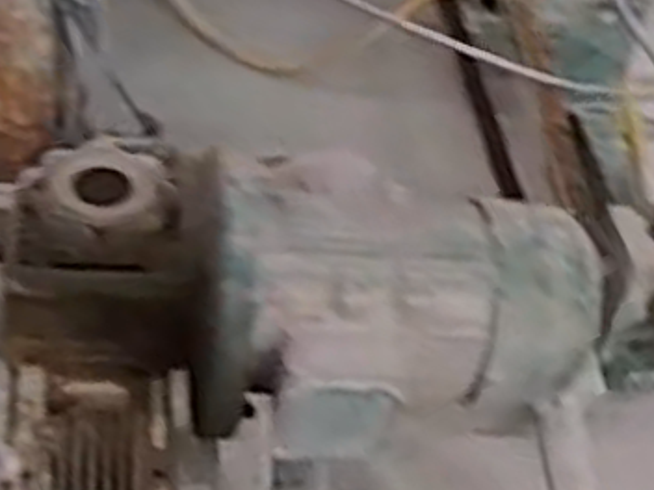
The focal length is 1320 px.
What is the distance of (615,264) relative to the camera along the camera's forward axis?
154.2 cm

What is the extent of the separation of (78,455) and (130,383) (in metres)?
0.07

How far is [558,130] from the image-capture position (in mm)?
1541

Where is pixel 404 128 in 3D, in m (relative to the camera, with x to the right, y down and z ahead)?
(0.122, -0.183, 2.079)

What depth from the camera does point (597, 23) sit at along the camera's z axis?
1.78 meters

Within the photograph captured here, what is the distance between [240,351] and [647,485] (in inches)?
48.56

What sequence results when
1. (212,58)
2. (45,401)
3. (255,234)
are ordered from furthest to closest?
(212,58), (45,401), (255,234)

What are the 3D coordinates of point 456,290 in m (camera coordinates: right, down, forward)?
(0.080, 0.028, 0.818)

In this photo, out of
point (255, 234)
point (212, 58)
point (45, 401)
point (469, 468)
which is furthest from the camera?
point (212, 58)

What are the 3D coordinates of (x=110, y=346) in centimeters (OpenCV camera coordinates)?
(-13.3, 6.2, 81.6)

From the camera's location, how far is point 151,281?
2.579ft

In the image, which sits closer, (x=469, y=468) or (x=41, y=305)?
(x=41, y=305)

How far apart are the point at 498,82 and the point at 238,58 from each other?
39.4 centimetres

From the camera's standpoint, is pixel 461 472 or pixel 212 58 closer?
pixel 461 472

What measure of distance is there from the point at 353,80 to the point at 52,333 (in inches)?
50.01

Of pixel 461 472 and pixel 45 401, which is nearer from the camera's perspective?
pixel 45 401

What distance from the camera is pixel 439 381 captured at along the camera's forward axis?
83.7 cm

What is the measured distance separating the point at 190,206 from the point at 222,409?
12.7 centimetres

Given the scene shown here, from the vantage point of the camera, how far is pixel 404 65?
198.3 cm

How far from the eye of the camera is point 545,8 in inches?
70.45

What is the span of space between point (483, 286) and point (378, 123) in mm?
1270

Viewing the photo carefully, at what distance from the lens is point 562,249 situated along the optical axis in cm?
84.6

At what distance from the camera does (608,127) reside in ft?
6.71
